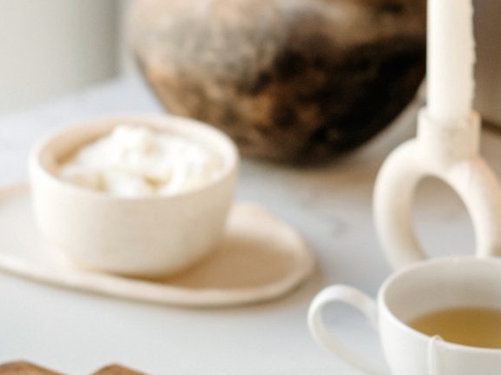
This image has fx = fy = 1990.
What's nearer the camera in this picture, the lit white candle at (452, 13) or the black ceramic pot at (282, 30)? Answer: lit white candle
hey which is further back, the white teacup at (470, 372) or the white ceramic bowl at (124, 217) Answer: white ceramic bowl
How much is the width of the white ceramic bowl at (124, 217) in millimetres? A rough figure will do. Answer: 105
